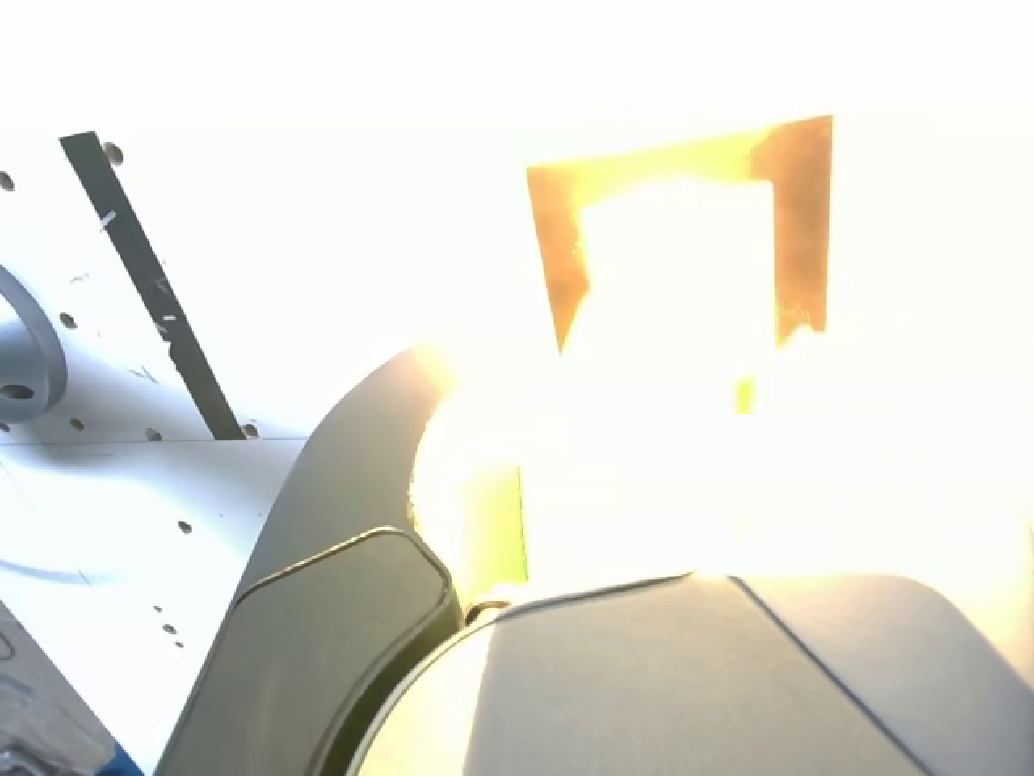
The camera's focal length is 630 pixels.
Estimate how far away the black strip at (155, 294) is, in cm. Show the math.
Actual size: about 14.8 cm
Endpoints: (76, 135), (228, 439)
Apparent size = sqrt((228 - 76)^2 + (439 - 135)^2) = 340 px
Distance = focal length * actual size / apparent size = 630 * 14.8 / 340 = 27.4 cm
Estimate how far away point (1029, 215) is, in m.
0.186
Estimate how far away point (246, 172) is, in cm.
24.2
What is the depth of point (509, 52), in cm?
19.8
